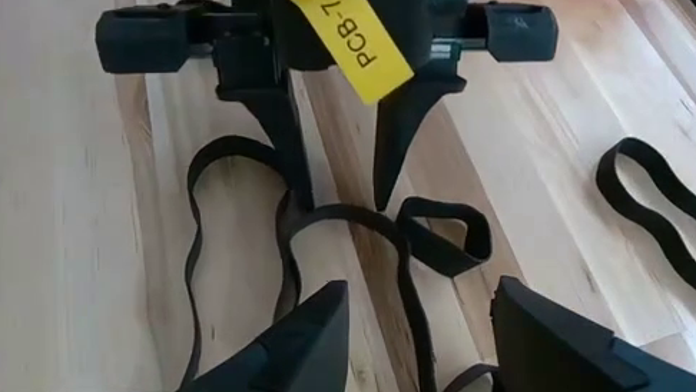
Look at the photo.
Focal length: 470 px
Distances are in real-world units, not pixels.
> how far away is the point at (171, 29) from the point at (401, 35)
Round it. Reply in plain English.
A string stretched from the point at (401, 35) to the point at (171, 29) would measure 9 cm.
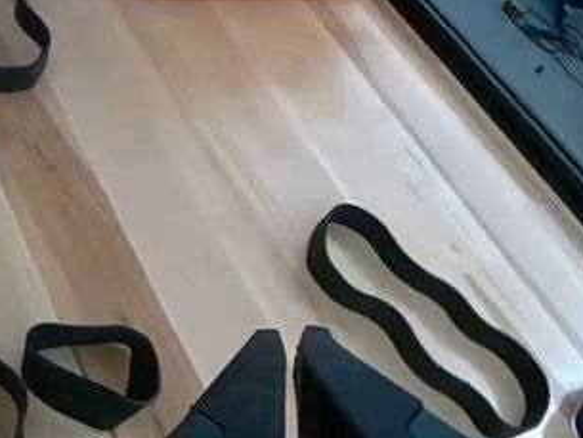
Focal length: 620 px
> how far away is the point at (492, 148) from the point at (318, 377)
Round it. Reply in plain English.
A string stretched from the point at (318, 377) to the point at (492, 148) would measure 41 cm.
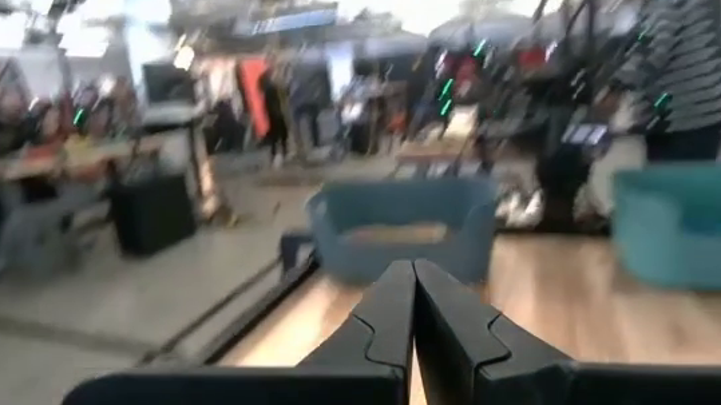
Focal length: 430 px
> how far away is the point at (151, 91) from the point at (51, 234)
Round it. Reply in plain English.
A string stretched from the point at (51, 234) to the point at (151, 91) would measure 149 cm.
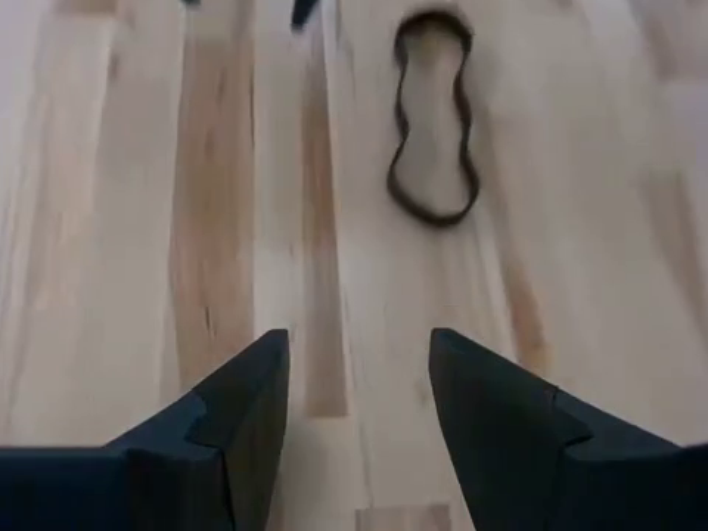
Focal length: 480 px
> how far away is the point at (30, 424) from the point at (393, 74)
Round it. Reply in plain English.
A string stretched from the point at (393, 74) to the point at (30, 424) would measure 27 cm.
